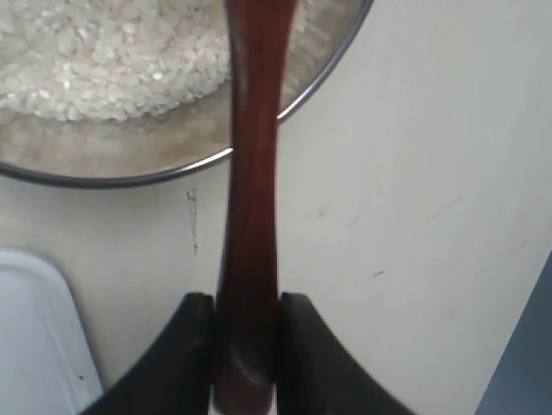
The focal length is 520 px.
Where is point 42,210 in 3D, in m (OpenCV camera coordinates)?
(-0.096, 0.001, 0.212)

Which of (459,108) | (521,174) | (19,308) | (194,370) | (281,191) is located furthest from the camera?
(521,174)

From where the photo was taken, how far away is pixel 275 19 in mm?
82

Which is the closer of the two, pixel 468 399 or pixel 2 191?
pixel 2 191

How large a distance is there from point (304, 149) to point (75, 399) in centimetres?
17.9

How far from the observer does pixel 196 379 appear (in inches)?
3.32

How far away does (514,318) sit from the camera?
19.60 inches

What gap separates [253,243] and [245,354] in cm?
2.5

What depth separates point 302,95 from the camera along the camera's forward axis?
0.157 metres

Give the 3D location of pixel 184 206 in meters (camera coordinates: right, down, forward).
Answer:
(-0.043, 0.000, 0.245)

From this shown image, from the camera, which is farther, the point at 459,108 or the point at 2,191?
the point at 459,108

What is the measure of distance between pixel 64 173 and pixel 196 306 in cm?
5.9

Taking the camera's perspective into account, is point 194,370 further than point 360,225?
No

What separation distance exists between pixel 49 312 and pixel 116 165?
124 mm

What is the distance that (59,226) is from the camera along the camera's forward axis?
0.721 ft

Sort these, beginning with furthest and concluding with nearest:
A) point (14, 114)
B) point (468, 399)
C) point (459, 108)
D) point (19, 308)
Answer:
point (468, 399) > point (459, 108) > point (19, 308) > point (14, 114)

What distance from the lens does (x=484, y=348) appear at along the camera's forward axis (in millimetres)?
505

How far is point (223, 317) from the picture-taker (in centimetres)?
10.6

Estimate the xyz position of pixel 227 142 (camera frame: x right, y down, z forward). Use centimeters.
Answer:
(-1.5, -2.0, 15.9)

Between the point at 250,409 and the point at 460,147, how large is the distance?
245mm

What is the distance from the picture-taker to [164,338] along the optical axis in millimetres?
93

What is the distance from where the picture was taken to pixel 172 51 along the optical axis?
0.511ft

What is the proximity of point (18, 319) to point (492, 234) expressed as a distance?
0.316 metres
